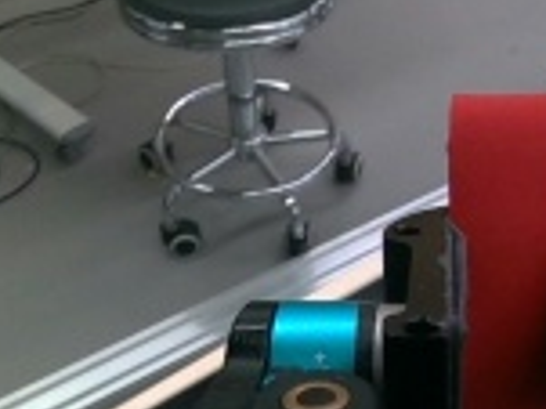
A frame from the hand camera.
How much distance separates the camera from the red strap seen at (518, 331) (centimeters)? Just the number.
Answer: 9.6
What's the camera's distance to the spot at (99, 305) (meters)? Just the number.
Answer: 1.323
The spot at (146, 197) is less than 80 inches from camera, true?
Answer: Yes.
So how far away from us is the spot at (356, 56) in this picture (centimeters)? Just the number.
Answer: 182.1
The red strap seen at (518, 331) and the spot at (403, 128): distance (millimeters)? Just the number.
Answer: 1559
